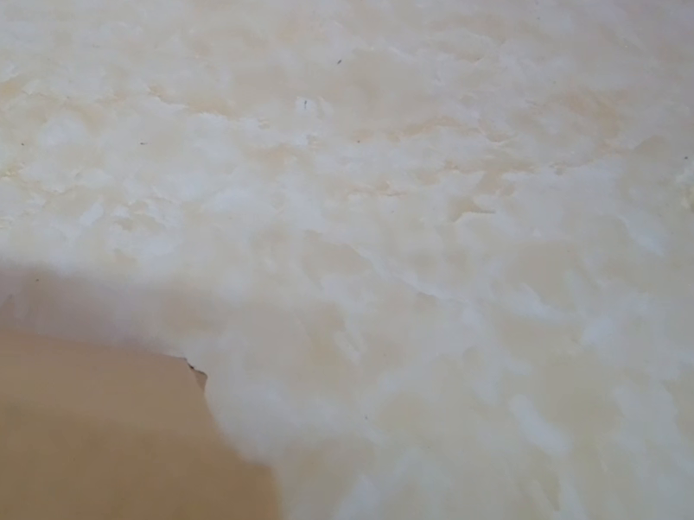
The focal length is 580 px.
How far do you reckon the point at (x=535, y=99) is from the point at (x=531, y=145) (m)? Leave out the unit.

0.044

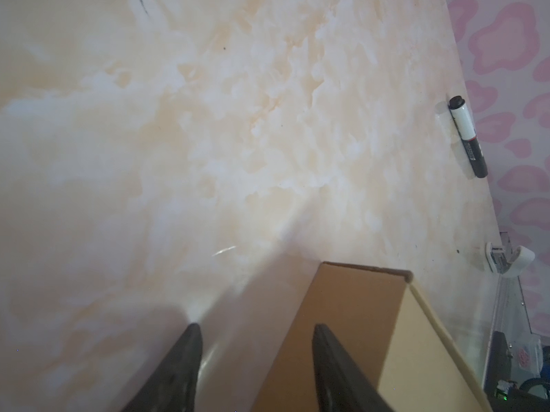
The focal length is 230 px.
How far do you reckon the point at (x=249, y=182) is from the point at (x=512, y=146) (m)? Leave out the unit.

0.571

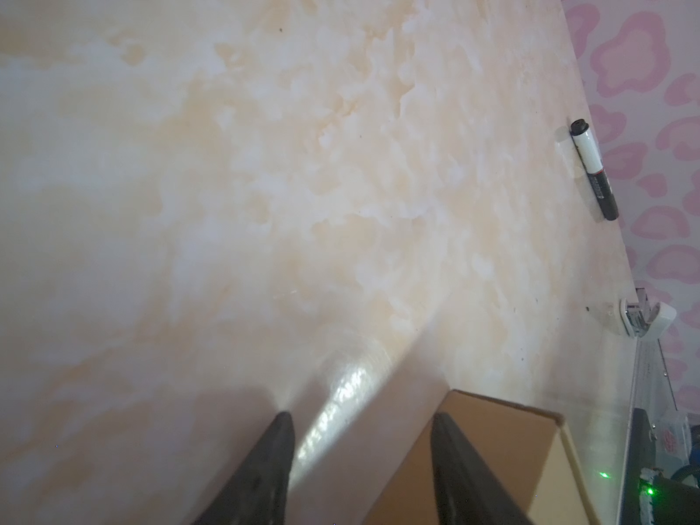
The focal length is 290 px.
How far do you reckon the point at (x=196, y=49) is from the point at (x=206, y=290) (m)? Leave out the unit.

0.072

